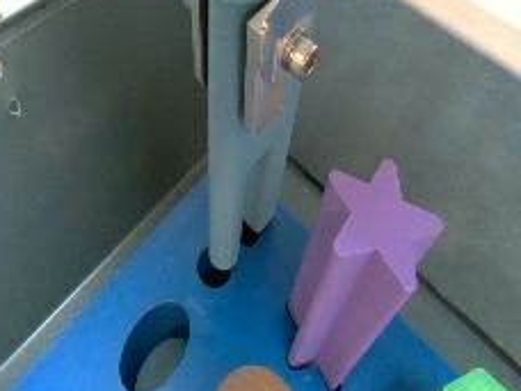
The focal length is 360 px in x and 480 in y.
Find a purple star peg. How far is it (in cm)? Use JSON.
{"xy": [357, 270], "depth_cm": 13.7}
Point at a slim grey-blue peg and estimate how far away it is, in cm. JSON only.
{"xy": [236, 115], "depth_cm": 15.6}
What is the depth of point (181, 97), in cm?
29.7
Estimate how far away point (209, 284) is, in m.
0.257
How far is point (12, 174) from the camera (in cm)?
21.8
